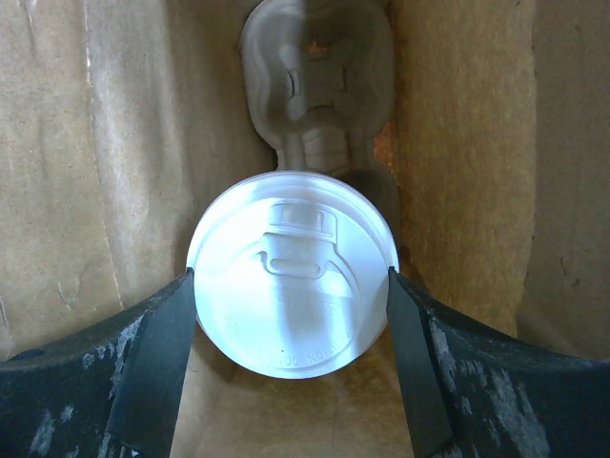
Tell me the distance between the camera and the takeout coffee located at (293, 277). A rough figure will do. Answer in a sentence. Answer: The camera is separated from the takeout coffee located at (293, 277) by 145 mm.
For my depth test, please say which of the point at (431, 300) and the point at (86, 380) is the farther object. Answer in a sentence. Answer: Of the point at (431, 300) and the point at (86, 380), the one with the larger depth is the point at (431, 300).
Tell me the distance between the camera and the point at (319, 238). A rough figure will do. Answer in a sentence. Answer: The point at (319, 238) sits 140 mm from the camera.
